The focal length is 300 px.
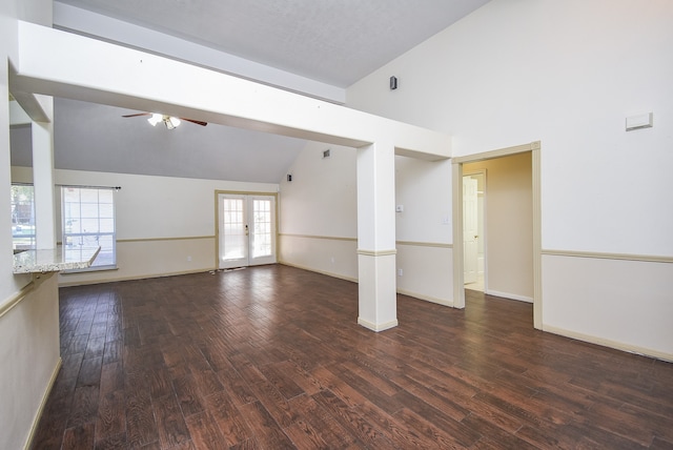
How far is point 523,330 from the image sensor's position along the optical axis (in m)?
3.34

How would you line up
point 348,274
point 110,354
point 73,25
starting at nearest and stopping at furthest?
point 110,354 < point 73,25 < point 348,274

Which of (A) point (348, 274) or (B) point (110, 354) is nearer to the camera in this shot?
(B) point (110, 354)

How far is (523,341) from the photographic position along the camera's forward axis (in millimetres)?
3061

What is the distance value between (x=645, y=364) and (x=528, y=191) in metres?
2.51

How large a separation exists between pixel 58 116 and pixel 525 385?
7273 millimetres

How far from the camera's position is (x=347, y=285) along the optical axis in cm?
573

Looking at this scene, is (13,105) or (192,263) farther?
(192,263)

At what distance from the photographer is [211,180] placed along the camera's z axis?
745 centimetres

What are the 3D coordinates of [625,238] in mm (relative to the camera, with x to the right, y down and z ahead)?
(2666, 121, 2793)

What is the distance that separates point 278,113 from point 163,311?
3.27 m

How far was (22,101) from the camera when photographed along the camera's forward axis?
2.09 meters

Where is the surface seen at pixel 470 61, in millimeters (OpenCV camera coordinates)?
(1756, -2141, 3959)

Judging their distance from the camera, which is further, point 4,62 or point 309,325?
point 309,325

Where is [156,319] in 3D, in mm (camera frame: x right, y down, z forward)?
(-2321, 1211, 3891)

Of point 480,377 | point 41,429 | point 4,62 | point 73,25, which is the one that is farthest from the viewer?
point 73,25

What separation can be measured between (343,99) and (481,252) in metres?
4.45

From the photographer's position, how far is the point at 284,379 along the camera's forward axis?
2406mm

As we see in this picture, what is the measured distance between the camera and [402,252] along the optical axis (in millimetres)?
4902

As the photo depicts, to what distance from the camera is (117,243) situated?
20.6 ft

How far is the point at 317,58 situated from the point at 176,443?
16.6 feet

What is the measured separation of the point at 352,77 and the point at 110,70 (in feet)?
14.3

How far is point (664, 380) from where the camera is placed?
7.56ft
